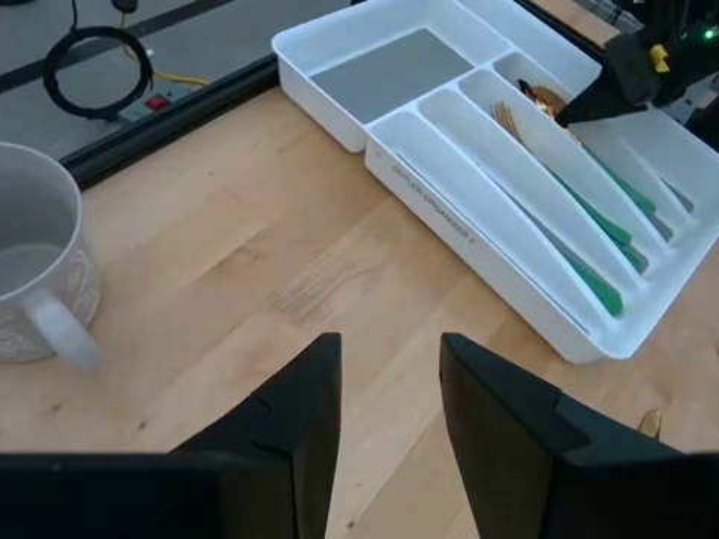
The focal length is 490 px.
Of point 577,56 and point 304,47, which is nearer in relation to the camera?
point 304,47

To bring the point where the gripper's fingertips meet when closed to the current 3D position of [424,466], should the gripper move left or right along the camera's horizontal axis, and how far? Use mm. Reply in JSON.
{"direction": "right", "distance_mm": 34}

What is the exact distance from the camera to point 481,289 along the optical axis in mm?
397

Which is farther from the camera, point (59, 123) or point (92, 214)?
point (59, 123)

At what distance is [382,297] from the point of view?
37.2 centimetres

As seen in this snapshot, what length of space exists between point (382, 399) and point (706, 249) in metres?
0.303

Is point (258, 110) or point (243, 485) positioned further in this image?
point (258, 110)

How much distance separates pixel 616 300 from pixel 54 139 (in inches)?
60.27

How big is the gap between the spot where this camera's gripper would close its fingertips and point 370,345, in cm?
24.3

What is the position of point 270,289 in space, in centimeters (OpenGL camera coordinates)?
(-6.5, -1.5, -35.4)

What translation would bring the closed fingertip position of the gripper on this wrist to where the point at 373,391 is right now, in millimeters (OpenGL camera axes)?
(2, -64, -223)

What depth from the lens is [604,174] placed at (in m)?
0.461

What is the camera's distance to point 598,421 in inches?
2.58

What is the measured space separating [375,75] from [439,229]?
19.8 centimetres

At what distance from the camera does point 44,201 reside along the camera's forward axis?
28.4 centimetres

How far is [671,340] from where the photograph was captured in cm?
41.6

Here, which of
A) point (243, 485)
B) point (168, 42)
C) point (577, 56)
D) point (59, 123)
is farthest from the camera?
point (168, 42)

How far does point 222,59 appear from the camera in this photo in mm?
1725

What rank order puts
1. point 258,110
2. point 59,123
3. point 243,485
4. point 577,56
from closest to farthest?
point 243,485 → point 258,110 → point 577,56 → point 59,123

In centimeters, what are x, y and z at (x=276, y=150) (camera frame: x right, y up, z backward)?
(-7.3, 10.3, -42.1)

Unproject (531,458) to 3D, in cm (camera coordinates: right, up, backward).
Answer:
(2.4, -2.7, -6.8)

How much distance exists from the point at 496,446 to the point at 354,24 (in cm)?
48.2

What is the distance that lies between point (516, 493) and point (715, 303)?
485 millimetres

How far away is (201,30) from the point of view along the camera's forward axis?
1.781 metres

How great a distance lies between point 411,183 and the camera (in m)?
0.384

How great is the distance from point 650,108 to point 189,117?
0.448m

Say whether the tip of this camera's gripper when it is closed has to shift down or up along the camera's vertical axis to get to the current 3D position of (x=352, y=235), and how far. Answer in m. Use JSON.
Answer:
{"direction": "up", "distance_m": 0.047}
